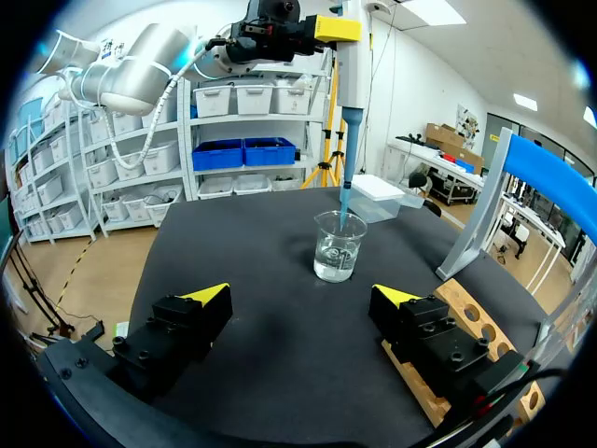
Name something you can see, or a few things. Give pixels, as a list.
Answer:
- beaker [338,245]
- wooden rack [467,327]

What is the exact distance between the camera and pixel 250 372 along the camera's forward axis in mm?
145

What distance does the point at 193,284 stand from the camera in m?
0.237

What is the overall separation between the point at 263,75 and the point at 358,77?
1762mm

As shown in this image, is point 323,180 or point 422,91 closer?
point 323,180

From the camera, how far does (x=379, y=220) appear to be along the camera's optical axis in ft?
1.366

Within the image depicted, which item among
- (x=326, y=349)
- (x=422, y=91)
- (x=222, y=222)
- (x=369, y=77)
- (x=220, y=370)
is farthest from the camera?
(x=422, y=91)

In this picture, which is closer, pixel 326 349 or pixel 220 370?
pixel 220 370

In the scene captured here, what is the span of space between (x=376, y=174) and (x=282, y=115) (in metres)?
1.821

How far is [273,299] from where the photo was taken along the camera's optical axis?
23.4 cm

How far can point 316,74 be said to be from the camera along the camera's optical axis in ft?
4.281

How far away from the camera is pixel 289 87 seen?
1.251 m

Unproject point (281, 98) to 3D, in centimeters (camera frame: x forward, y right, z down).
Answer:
(131.6, -16.4, -92.1)

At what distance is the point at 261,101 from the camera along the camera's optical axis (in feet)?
4.133

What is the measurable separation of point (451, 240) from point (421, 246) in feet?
0.375

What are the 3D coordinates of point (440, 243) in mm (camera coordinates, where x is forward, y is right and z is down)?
(352, 303, 55)

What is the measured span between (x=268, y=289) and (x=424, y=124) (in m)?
3.509

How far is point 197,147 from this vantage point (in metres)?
1.630
